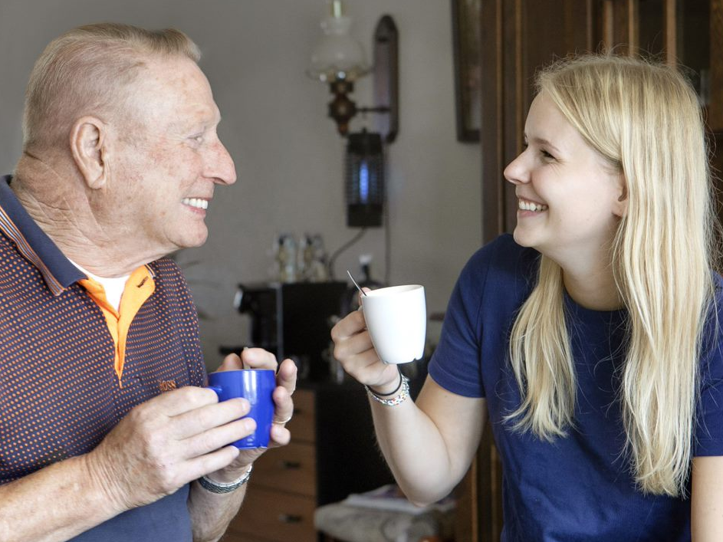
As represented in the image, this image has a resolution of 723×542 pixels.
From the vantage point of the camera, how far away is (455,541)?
2.92 meters

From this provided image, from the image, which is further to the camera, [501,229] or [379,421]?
[501,229]

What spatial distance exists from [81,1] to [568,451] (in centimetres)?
473

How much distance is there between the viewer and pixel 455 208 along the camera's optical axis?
358 centimetres

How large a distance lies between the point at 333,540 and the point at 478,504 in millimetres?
570

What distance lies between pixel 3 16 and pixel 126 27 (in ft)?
17.6

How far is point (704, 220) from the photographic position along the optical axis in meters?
1.41

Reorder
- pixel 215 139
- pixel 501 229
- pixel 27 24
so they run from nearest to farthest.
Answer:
pixel 215 139, pixel 501 229, pixel 27 24

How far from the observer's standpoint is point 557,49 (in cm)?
258

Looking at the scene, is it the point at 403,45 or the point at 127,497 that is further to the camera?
the point at 403,45

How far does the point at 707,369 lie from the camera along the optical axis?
1351mm

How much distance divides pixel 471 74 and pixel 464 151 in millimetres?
270

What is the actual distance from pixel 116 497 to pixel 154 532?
21 cm

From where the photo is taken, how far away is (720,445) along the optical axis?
4.29ft

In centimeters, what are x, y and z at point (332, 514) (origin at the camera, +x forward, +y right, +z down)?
(306, -9, 72)

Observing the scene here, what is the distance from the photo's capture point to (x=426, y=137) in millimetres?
3679

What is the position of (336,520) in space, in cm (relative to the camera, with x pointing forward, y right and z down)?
(303, -7, 74)

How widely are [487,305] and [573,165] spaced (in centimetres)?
27

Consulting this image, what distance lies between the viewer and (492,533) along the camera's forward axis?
2715 mm

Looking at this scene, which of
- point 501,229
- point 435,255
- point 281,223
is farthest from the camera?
point 281,223

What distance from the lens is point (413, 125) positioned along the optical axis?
12.2ft

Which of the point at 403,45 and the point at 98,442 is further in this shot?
the point at 403,45

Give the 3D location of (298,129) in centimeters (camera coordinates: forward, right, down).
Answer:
(423, -26, -59)
